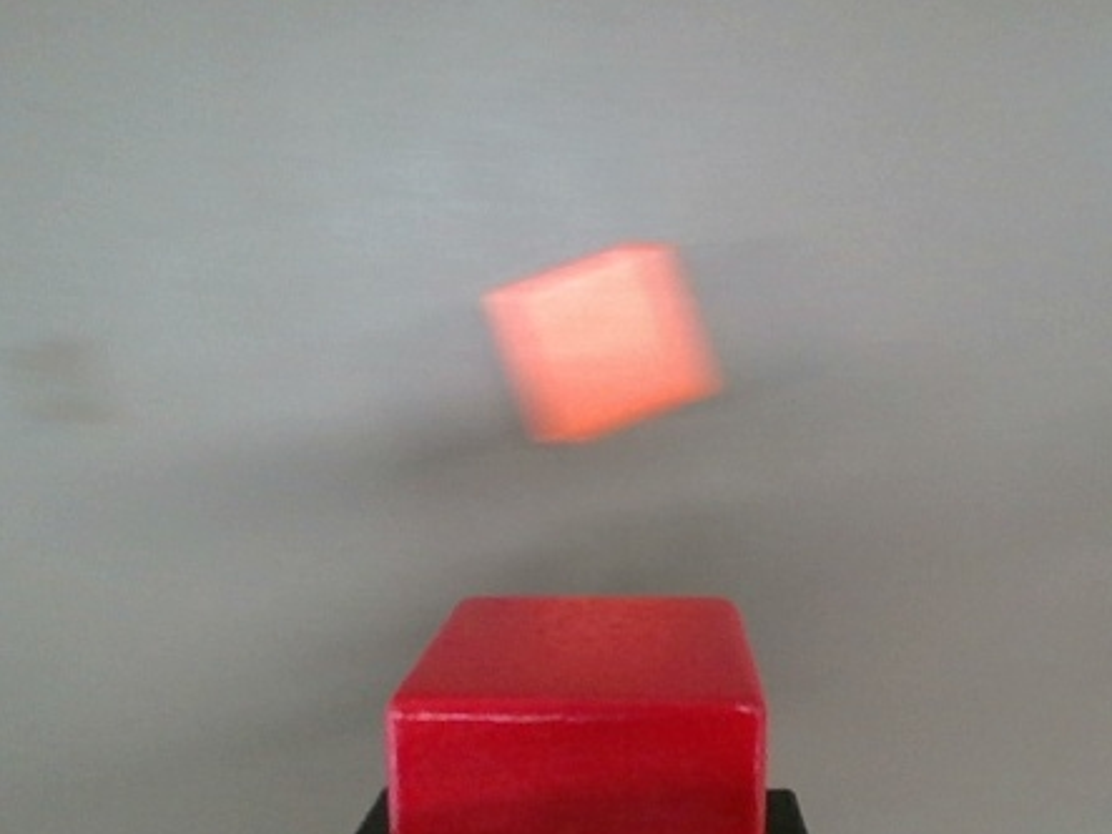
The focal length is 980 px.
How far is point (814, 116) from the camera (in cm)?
34.3
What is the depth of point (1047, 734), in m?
0.401
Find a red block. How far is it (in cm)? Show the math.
Position in the image: (576, 737)
Endpoints: (392, 813), (761, 813)
Size in the image = 761 - 392 = 369 px
Actual size ≈ 5.1 cm
Depth = focal length · actual size / size in the image = 980 · 5.1 / 369 = 13.5 cm
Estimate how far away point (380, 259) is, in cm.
32.9
